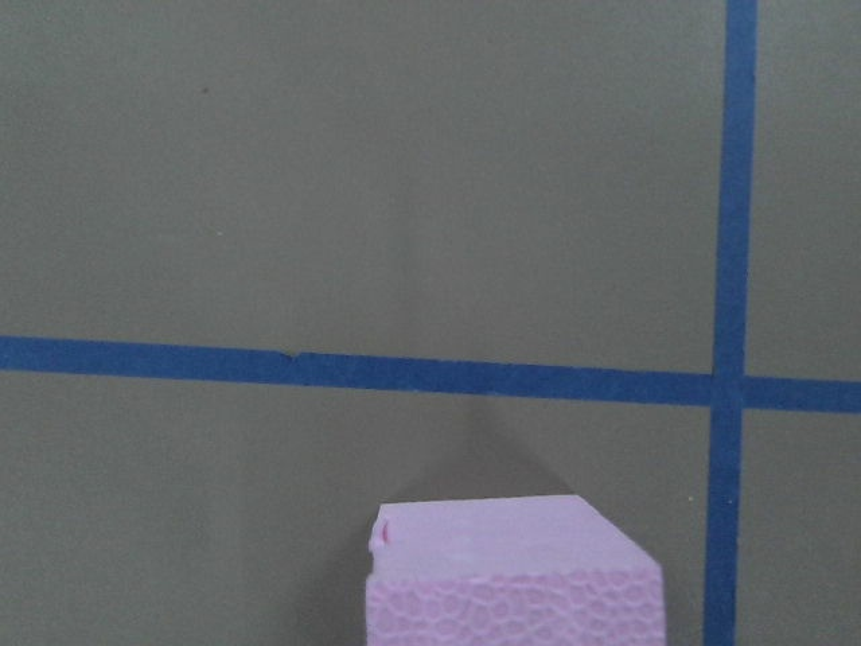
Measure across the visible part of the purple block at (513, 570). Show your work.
True span ≈ 5.3 cm
Endpoints: (374, 570), (659, 570)
Apparent span = 659 - 374 = 285 px
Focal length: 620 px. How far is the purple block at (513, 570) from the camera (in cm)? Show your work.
Distance from the camera = focal length · true span / apparent span = 620 · 5.3 / 285 = 11.5 cm
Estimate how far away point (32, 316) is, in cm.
17.1
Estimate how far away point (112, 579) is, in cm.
17.1
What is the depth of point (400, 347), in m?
0.174
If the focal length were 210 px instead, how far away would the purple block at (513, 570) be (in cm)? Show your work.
Distance from the camera = focal length · true span / apparent span = 210 · 5.3 / 285 = 3.9 cm
